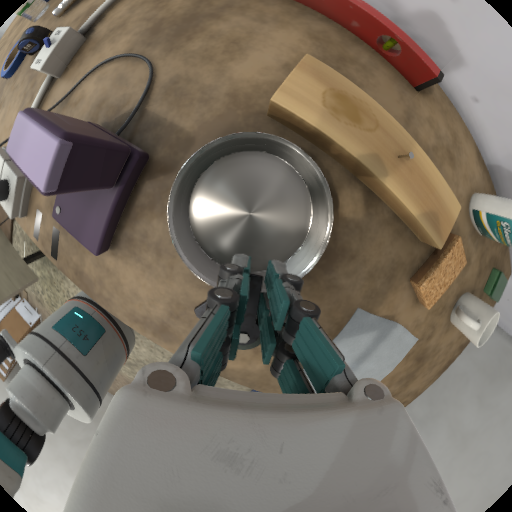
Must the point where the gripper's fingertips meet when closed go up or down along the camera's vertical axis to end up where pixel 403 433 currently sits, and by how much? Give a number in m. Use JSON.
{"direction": "down", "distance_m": 0.017}

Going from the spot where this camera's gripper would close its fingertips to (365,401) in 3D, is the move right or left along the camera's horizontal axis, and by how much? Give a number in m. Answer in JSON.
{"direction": "right", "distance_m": 0.033}

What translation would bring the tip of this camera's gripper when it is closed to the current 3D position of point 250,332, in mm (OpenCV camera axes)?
(-4, 37, 27)

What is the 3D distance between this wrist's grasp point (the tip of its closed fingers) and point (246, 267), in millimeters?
26

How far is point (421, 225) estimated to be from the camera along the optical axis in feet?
0.59

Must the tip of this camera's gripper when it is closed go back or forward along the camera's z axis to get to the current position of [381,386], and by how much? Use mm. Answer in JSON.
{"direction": "back", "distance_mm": 96}

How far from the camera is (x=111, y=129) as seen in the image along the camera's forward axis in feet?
0.57

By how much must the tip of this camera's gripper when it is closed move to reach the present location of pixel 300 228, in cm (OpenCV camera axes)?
(4.7, -5.8, 6.3)

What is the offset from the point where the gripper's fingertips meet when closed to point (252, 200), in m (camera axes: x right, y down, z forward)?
(-0.002, -0.084, 0.053)

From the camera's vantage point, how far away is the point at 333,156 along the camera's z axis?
0.621 feet

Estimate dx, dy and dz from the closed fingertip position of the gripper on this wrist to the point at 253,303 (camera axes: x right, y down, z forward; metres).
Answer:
(-0.001, 0.009, 0.018)

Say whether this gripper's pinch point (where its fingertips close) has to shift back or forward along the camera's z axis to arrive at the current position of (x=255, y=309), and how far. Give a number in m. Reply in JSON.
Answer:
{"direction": "forward", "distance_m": 0.020}

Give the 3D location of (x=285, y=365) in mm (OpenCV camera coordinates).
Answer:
(15, 56, 96)

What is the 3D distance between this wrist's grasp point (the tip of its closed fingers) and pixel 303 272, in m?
0.07

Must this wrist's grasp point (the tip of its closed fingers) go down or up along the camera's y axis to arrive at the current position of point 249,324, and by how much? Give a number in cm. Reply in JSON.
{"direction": "down", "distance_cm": 2.9}

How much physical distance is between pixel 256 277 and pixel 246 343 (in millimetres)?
66

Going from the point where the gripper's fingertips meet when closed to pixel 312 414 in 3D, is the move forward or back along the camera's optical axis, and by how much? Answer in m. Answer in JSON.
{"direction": "back", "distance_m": 0.107}

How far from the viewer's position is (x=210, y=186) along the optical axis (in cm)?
19.4
